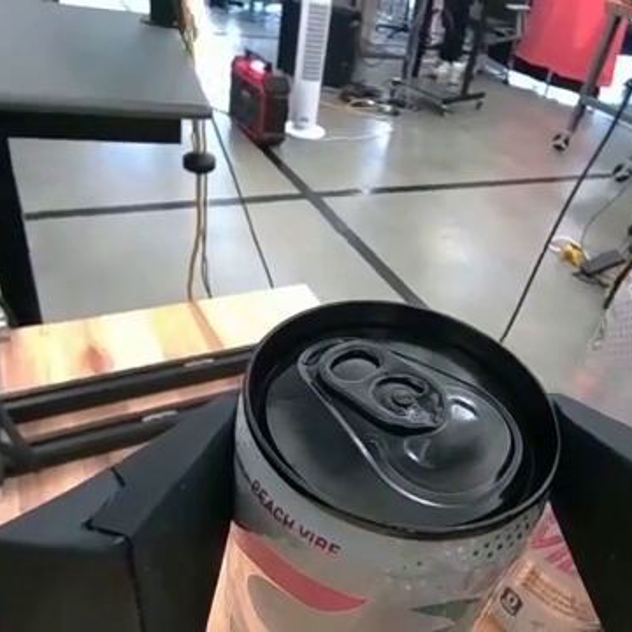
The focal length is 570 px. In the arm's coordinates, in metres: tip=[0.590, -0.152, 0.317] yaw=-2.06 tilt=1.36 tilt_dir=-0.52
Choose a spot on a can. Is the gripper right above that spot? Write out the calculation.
Can: at (395, 429)
Spot straight below the gripper: (397, 416)
Offset right in the picture ≈ -0.003 m
Offset up in the picture ≈ -0.012 m
Picture right, in the arm's axes = (cos(yaw), sin(yaw)) = (cos(-2.06), sin(-2.06)) = (-0.470, -0.883)
Picture up, in the arm's axes = (-sin(yaw), cos(yaw)) = (0.883, -0.470)
Move = offset right × picture right + offset up × picture up = -0.003 × (-0.470, -0.883) + (-0.012) × (0.883, -0.470) = (-0.009, 0.008) m
Target = tip + move = (0.590, -0.152) + (-0.009, 0.008) = (0.581, -0.144) m
Length of the move = √((-0.009)² + 0.008²) = 0.012 m
Lined up (within 0.02 m)? 0.012 < 0.02, so yes
